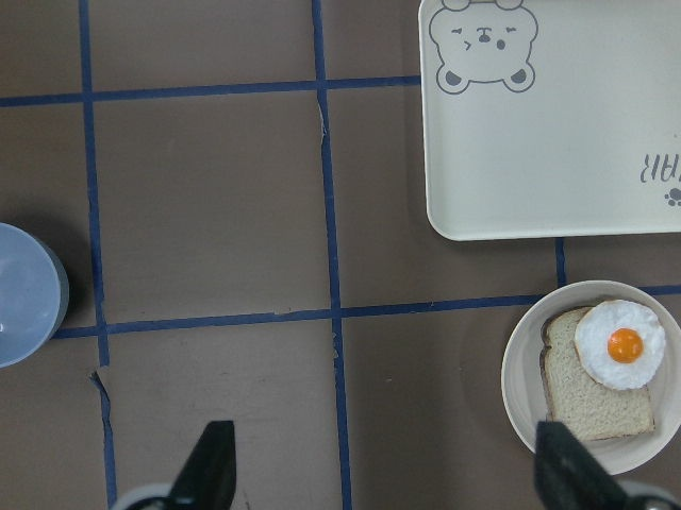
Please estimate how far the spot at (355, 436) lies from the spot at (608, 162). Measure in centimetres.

The distance is about 39.4 centimetres.

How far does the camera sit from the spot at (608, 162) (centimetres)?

That's 52.5 centimetres.

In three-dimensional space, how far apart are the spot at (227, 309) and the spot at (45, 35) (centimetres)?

About 34.0 centimetres apart.

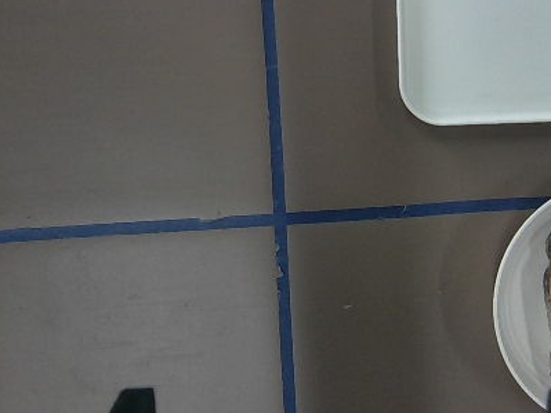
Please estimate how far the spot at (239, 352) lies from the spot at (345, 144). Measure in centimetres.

The distance is about 18.8 centimetres.

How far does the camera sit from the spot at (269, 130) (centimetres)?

That's 51.0 centimetres.

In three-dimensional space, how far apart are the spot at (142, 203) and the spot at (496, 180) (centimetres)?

About 28.5 centimetres apart.

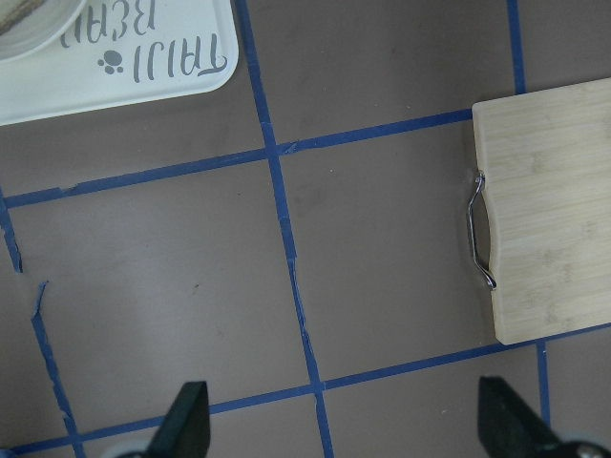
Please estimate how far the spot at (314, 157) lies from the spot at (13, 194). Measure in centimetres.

The distance is about 26.6 centimetres.

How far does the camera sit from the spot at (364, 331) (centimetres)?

That's 44.3 centimetres.

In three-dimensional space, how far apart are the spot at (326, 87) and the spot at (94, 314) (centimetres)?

About 29.7 centimetres apart.

